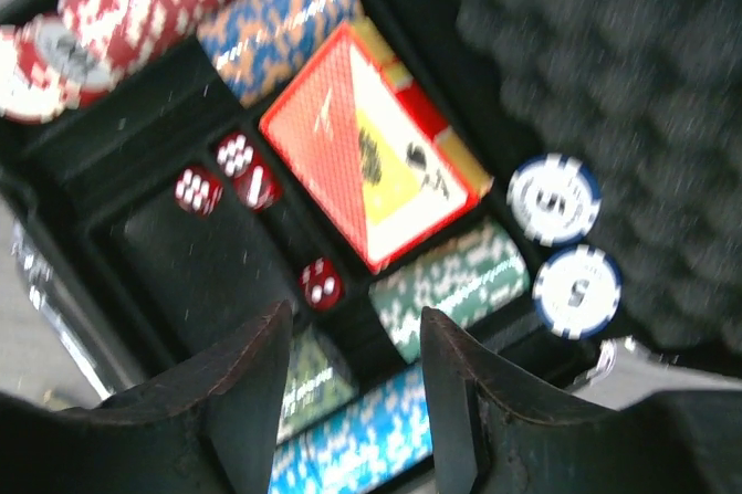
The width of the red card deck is 9.2 centimeters.
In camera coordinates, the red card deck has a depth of 21.2 centimeters.
